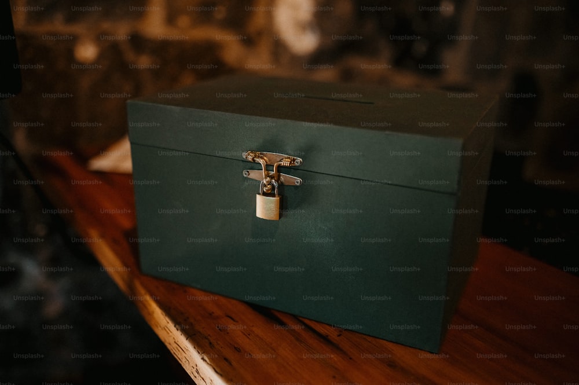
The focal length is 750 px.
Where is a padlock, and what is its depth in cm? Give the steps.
Location: (268, 203)
Opposite edges: (264, 180), (268, 219)
Span in the image = sqrt((268 - 264)^2 + (219 - 180)^2) = 39 px
Real span ≈ 3.2 cm
Depth = focal length * real span / span in the image = 750 * 3.2 / 39 = 61.5 cm
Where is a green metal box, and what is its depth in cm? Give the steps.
Location: (339, 212)
Opposite edges: (133, 171), (477, 223)
Span in the image = sqrt((477 - 133)^2 + (223 - 171)^2) = 348 px
Real span ≈ 29.2 cm
Depth = focal length * real span / span in the image = 750 * 29.2 / 348 = 62.9 cm
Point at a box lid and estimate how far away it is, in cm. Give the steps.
Location: (324, 128)
Opposite edges: (127, 107), (489, 139)
Span in the image = sqrt((489 - 127)^2 + (139 - 107)^2) = 363 px
Real span ≈ 30.2 cm
Depth = focal length * real span / span in the image = 750 * 30.2 / 363 = 62.4 cm
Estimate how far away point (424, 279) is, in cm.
59.4
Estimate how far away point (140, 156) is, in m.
0.677
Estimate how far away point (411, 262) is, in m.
0.594
